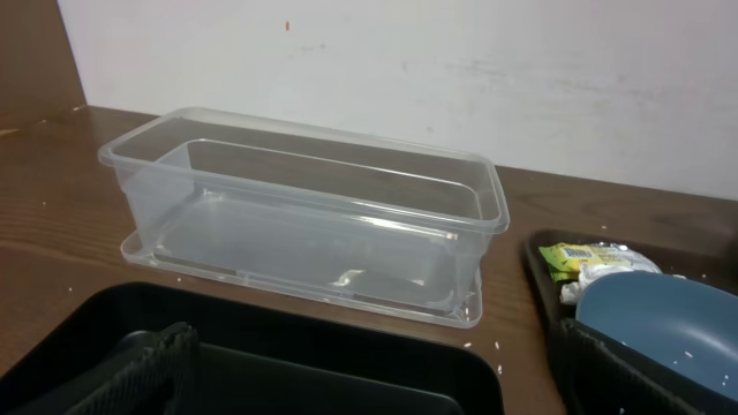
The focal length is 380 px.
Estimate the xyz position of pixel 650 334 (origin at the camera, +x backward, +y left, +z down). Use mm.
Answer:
(-309, -233, 105)

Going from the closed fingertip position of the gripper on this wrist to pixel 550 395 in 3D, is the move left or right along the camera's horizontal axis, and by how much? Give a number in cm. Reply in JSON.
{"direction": "right", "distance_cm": 13.1}

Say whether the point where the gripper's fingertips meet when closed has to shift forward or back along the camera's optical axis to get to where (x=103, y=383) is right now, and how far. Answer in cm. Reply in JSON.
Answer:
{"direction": "back", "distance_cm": 3.0}

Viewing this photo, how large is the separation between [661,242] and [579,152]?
0.599 ft

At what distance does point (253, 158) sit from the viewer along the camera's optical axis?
0.399 metres

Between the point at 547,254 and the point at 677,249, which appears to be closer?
the point at 547,254

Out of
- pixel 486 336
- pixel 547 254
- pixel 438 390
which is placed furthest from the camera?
pixel 547 254

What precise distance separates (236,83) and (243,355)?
45.6 centimetres

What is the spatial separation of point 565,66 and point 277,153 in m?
0.421

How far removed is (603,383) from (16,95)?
0.745 meters

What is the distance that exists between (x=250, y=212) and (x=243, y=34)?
372 mm

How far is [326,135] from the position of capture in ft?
1.262

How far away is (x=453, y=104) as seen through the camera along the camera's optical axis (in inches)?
22.32

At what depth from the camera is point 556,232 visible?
0.441 metres

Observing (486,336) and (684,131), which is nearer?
(486,336)

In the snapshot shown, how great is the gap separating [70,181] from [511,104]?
59.3 centimetres

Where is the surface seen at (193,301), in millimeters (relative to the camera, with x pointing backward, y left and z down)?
(-257, 123, 64)

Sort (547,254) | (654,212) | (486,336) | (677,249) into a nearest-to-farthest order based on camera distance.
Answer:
1. (486,336)
2. (547,254)
3. (677,249)
4. (654,212)

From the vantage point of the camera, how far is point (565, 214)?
49.8 cm

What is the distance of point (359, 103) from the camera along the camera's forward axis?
58.1cm

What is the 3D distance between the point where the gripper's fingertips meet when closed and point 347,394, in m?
0.181

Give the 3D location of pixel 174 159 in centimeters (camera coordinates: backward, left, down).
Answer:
(-36.9, 19.5, -4.9)

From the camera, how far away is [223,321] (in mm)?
260

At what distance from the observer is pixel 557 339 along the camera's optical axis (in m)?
0.090

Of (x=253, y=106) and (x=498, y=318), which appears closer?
(x=498, y=318)

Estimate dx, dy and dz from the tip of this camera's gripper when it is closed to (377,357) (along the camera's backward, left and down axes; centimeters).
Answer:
(-15.8, -0.5, 6.8)

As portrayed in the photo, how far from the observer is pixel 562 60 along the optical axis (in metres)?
0.523
